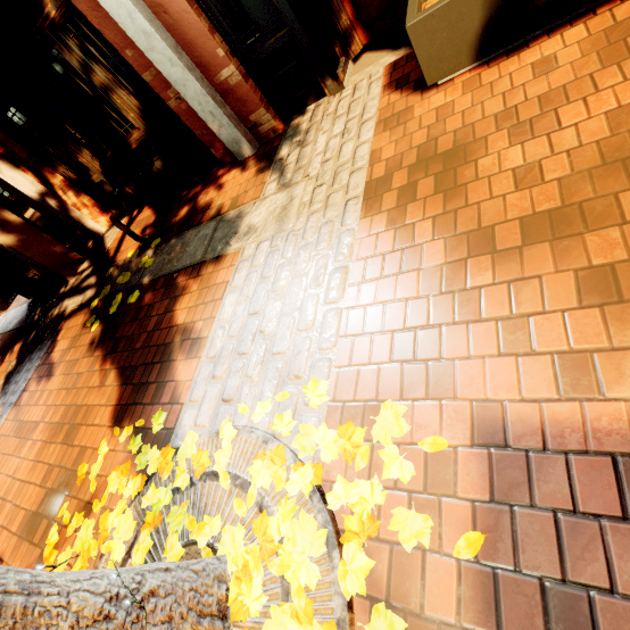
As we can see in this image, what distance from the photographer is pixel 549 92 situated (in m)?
2.27

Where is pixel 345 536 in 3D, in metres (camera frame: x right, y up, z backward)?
(0.13, -0.94, -1.57)

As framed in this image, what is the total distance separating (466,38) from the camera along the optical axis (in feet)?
8.60

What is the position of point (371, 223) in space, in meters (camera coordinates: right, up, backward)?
(0.40, 0.65, -2.59)

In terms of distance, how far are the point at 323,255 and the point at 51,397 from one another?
3801mm

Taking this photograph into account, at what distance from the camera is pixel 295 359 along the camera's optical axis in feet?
7.51

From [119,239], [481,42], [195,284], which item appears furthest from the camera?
[119,239]

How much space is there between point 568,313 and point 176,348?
2.86m

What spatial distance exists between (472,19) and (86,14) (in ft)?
12.3

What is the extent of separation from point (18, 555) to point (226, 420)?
2341 mm

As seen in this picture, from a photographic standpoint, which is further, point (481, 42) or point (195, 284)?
point (195, 284)

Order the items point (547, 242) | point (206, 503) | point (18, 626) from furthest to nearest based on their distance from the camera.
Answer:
point (206, 503) > point (547, 242) > point (18, 626)

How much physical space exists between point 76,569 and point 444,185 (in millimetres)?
3506

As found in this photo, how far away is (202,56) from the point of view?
3.82 meters

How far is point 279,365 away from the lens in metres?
2.35

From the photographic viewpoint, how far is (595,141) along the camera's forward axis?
75.5 inches

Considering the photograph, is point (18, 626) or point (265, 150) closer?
point (18, 626)

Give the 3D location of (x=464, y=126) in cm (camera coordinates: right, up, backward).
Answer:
(105, 133, -256)

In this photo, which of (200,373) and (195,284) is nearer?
(200,373)

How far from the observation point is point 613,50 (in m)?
2.15

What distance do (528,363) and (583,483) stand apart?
470 mm

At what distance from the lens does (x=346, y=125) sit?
3.50 metres

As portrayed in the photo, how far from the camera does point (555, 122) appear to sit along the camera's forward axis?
2124 millimetres
